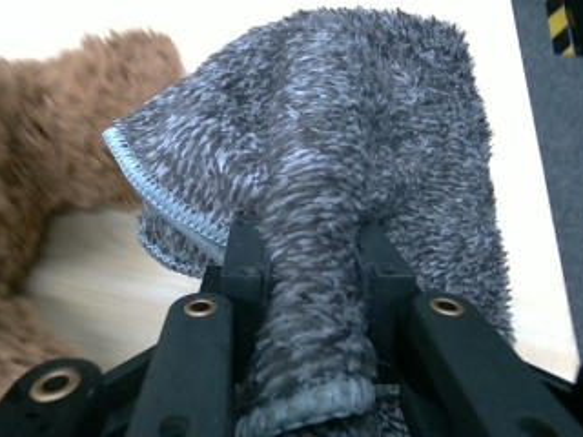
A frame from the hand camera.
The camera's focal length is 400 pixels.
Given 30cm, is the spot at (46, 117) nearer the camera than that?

yes

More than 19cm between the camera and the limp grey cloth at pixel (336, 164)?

no

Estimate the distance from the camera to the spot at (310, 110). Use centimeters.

9.6

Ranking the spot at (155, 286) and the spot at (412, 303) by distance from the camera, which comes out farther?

spot at (155, 286)

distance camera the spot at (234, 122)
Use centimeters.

10.1

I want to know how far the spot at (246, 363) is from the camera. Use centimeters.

7.6

